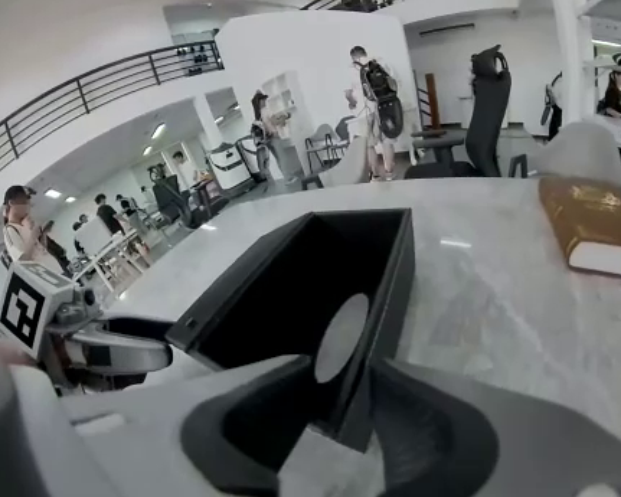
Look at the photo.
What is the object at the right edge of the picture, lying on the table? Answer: It is a book with a brown cover.
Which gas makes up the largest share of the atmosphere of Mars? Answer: Carbon dioxide makes up the largest share of the atmosphere of Mars.
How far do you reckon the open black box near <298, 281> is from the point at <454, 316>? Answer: 0.17m.
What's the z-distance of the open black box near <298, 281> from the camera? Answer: 0.24m.
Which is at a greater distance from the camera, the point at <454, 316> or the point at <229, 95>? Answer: The point at <229, 95>.
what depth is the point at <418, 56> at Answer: 3.52m.
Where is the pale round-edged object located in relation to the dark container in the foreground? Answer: The pale round-edged object is inside the dark container.
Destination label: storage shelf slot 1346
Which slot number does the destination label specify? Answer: Slot 1346
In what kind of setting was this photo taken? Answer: The photo was taken in a large, bright indoor space with white walls, chairs and several people.
